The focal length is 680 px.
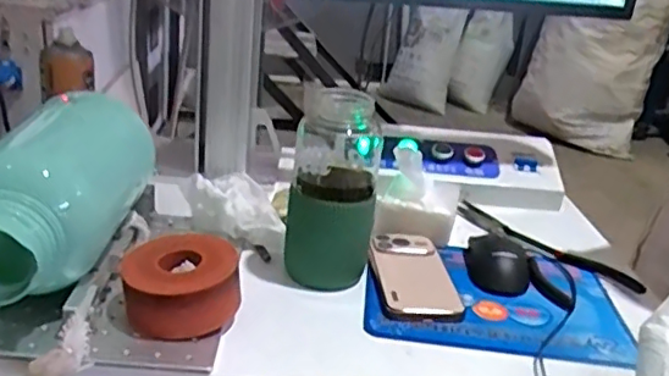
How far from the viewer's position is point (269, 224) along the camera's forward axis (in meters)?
0.748

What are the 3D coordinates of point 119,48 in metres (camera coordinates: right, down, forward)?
(-0.653, -0.424, 2.058)

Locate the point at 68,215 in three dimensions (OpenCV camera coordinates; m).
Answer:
(-0.222, 0.023, 0.569)

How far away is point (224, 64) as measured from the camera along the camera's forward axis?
34.85 inches

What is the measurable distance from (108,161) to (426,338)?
1.131 ft

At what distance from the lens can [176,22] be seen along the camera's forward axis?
110.90 inches

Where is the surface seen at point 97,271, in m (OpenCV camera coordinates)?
(-0.208, 0.073, 0.595)

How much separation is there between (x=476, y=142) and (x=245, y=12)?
37.1 centimetres

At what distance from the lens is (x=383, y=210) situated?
784 millimetres

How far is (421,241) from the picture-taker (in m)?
0.758

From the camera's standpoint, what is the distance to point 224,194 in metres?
0.740

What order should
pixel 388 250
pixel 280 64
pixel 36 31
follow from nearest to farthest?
pixel 388 250 < pixel 36 31 < pixel 280 64

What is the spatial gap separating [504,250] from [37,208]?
0.456 meters

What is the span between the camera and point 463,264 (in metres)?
0.755

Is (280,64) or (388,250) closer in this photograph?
(388,250)

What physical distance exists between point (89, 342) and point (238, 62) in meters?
0.455

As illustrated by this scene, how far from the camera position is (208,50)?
88.4cm

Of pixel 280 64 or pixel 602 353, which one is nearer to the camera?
pixel 602 353

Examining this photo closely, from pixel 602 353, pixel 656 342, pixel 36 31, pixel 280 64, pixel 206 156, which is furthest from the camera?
pixel 280 64

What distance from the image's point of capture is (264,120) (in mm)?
944

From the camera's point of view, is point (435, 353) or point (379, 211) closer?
point (435, 353)

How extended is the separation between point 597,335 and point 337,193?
280 millimetres

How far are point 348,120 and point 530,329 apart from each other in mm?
266
